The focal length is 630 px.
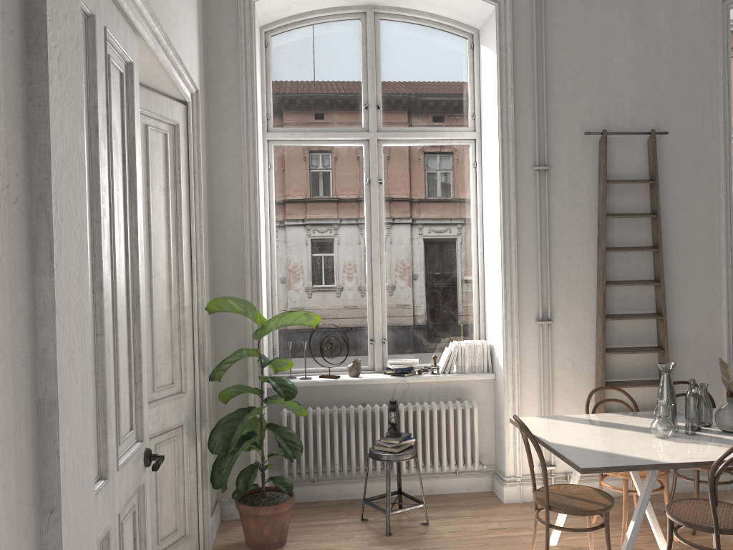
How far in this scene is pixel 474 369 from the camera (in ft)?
16.6

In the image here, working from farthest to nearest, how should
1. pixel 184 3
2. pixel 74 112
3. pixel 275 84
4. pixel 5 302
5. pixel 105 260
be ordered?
pixel 275 84 > pixel 184 3 > pixel 105 260 > pixel 74 112 > pixel 5 302

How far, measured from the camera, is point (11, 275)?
1479 millimetres

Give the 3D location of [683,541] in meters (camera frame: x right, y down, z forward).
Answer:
(1.64, 1.35, 3.28)

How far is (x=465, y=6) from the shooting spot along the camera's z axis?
4909mm

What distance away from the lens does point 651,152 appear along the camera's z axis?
4.83 metres

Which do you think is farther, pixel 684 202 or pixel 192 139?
pixel 684 202

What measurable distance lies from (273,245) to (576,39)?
2820mm

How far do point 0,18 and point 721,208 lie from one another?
197 inches

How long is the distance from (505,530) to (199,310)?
251 cm

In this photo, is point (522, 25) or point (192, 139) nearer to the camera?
point (192, 139)

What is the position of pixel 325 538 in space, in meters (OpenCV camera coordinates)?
(-0.27, 1.72, 4.23)

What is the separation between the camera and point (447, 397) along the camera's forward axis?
5027mm

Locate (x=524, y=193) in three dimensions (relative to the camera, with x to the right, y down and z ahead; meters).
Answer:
(1.19, -0.66, 4.79)

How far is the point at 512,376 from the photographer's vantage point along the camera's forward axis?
4.79 m

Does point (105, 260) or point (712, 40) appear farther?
point (712, 40)

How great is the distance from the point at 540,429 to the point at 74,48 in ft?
10.5

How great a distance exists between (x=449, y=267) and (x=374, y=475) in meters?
1.78

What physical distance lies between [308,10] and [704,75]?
10.3 feet

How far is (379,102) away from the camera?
5171 millimetres

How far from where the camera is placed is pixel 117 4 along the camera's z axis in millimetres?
2467

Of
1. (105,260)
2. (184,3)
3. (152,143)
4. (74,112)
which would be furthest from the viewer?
(184,3)

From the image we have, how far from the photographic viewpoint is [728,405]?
369cm
